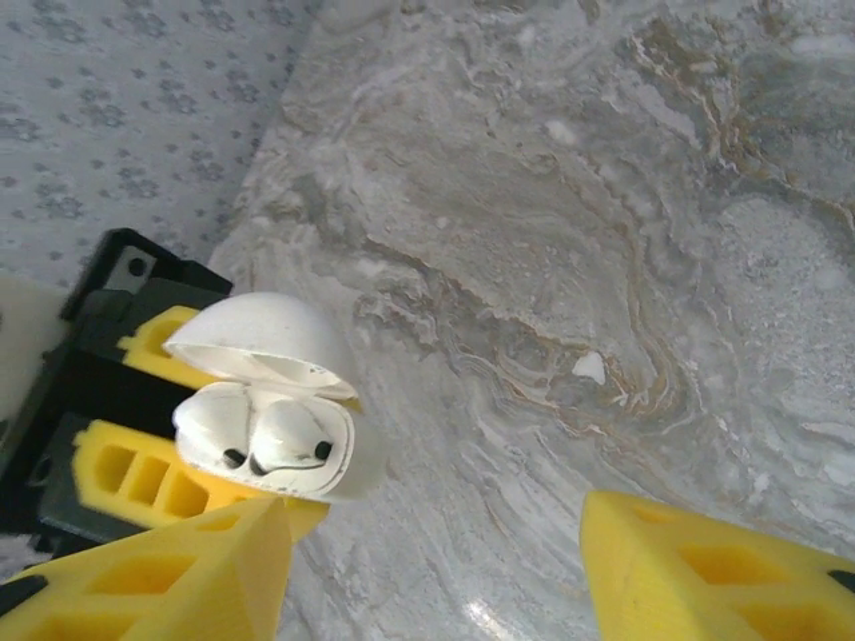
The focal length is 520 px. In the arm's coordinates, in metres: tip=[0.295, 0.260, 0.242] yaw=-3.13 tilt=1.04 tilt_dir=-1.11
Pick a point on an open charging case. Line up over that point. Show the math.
Open charging case: at (274, 449)
Spot straight below the gripper: (704, 540)
Offset right in the image ≈ -0.026 m
Offset up in the image ≈ 0.013 m
Image right, in the arm's axes = (cos(yaw), sin(yaw)) = (cos(-3.13), sin(-3.13)) = (-1.000, -0.012)
Image up, in the arm's axes = (-sin(yaw), cos(yaw)) = (0.012, -1.000)
Move = offset right × image right + offset up × image up = -0.026 × (-1.000, -0.012) + 0.013 × (0.012, -1.000) = (0.026, -0.013) m
Target = tip + move = (0.295, 0.260) + (0.026, -0.013) = (0.321, 0.247) m
Length of the move = √(0.026² + (-0.013)²) = 0.029 m
Lined up already (within 0.02 m)? 0.029 ≥ 0.02, so no
